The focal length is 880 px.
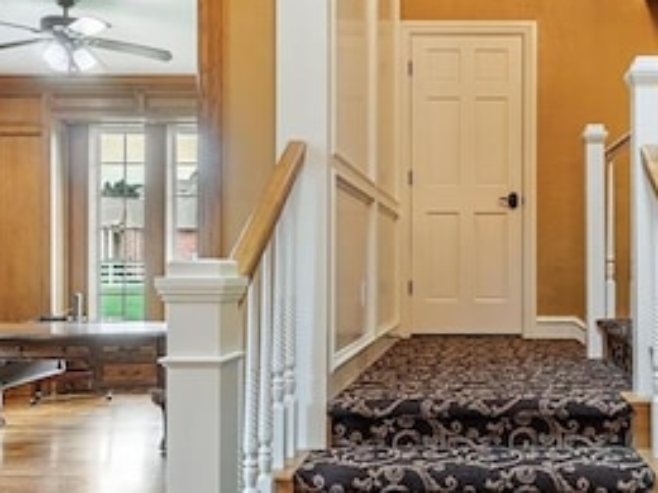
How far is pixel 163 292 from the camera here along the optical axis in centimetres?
195

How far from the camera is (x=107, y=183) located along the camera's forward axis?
861 cm

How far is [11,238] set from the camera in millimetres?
8322

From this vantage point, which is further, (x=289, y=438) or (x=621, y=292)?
(x=621, y=292)

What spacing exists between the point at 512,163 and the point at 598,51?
0.88 meters

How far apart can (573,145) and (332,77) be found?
2.79m

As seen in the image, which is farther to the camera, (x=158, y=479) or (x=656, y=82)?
(x=158, y=479)

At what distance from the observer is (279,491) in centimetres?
248

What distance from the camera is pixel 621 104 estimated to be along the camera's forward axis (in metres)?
5.23

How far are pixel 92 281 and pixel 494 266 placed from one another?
455 centimetres

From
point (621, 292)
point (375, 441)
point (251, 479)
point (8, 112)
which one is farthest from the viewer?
point (8, 112)

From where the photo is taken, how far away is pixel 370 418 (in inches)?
109

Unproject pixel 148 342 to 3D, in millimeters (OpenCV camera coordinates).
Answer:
(-1177, 652, 6157)

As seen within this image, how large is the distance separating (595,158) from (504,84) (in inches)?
53.7

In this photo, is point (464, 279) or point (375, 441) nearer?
point (375, 441)

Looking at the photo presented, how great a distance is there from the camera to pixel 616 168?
5.17 m

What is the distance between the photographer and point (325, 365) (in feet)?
9.19

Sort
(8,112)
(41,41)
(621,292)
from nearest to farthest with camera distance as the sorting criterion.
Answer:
(621,292)
(41,41)
(8,112)

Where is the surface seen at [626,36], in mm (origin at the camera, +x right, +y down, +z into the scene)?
(1831, -1296, 5225)

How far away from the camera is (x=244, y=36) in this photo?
298 centimetres

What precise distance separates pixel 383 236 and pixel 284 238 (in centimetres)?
185

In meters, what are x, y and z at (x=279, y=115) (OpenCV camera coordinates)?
(-0.14, -0.41, 2.83)

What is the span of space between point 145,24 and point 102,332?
251cm
